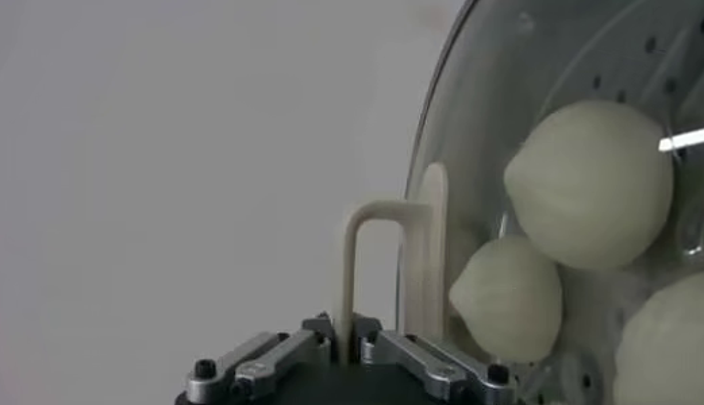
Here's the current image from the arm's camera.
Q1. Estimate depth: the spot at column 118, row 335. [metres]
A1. 0.475 m

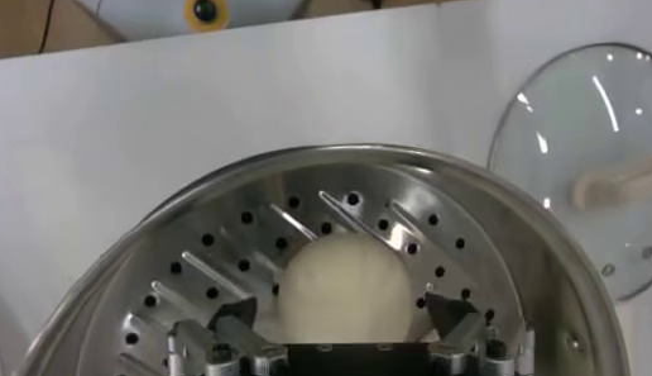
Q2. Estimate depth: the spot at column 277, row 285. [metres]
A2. 0.238 m

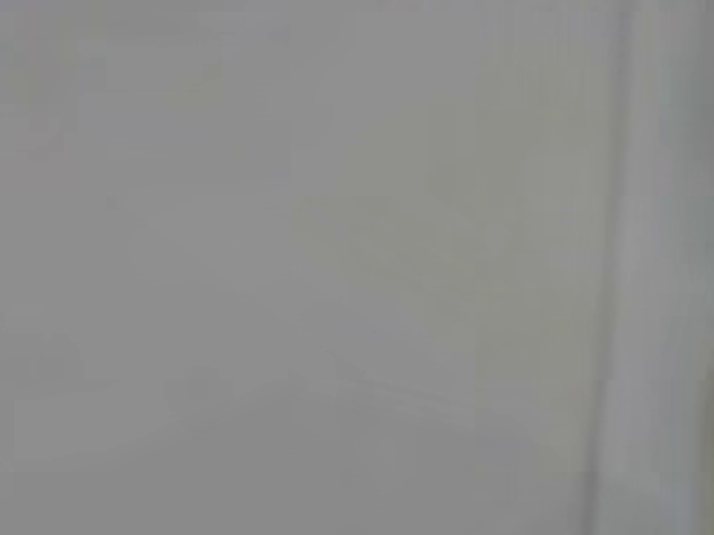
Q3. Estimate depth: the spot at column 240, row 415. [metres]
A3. 0.689 m

